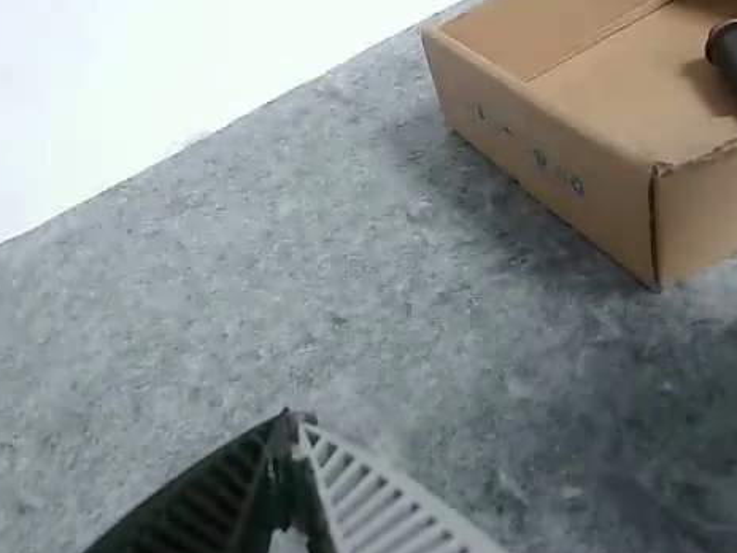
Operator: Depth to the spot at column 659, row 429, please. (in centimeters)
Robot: 20.2cm
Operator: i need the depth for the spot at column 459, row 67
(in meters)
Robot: 0.314m
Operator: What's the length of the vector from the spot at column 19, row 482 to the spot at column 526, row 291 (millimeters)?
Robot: 204mm
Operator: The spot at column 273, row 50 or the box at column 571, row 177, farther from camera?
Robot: the spot at column 273, row 50
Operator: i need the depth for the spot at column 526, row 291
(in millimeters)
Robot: 255mm
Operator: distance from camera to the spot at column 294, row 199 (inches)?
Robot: 13.6in
